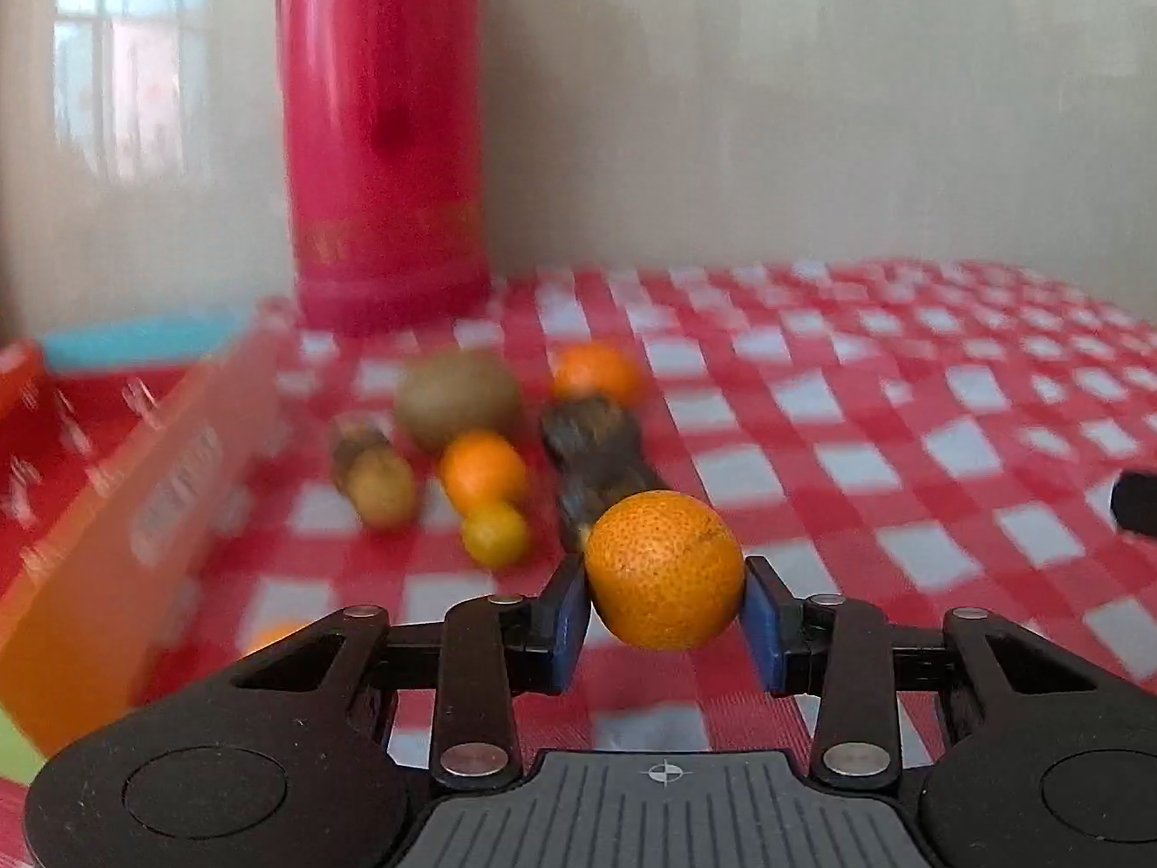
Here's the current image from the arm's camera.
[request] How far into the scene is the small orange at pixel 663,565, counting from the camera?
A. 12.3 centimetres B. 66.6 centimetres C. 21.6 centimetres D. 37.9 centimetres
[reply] A.
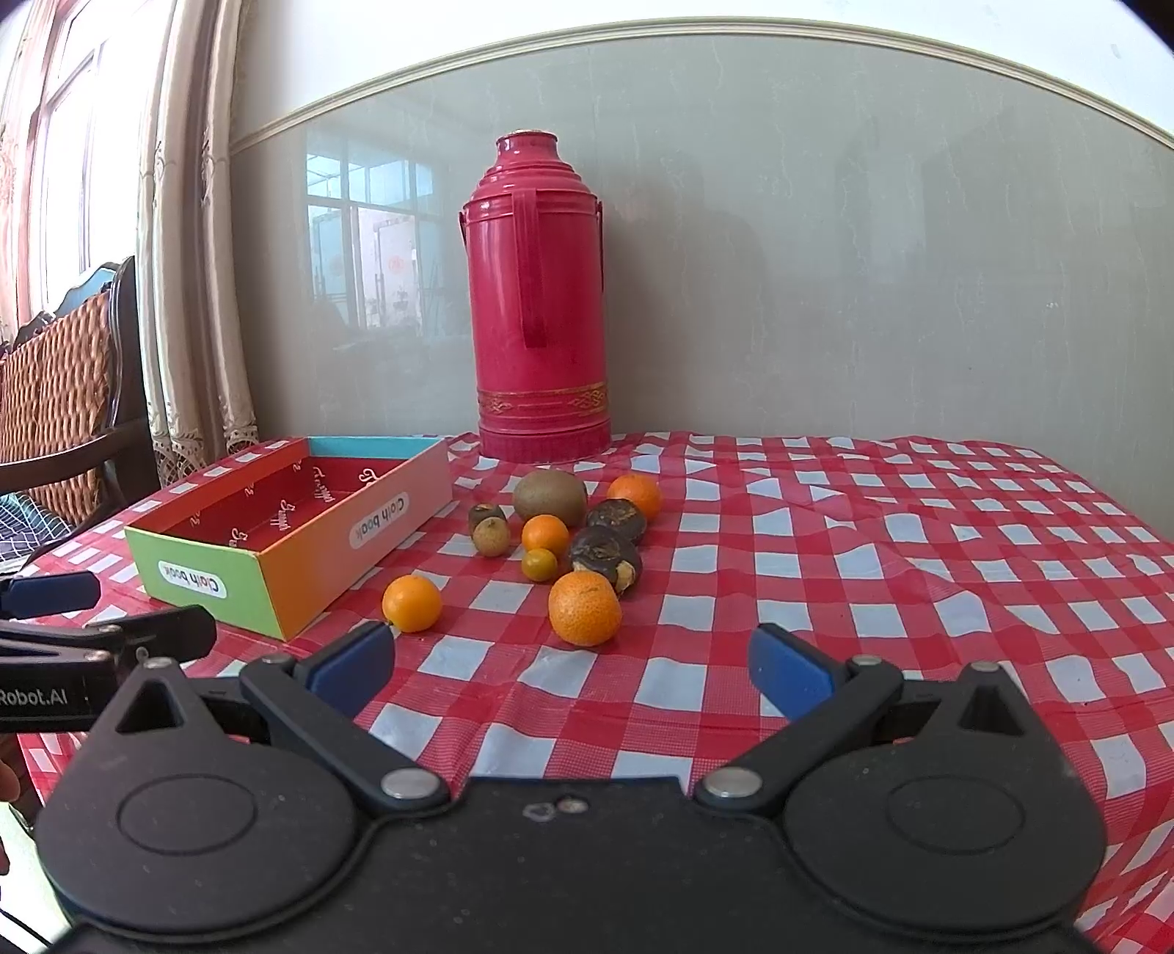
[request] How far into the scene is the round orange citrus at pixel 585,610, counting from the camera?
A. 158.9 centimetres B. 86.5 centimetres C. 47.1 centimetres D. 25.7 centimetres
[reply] D.
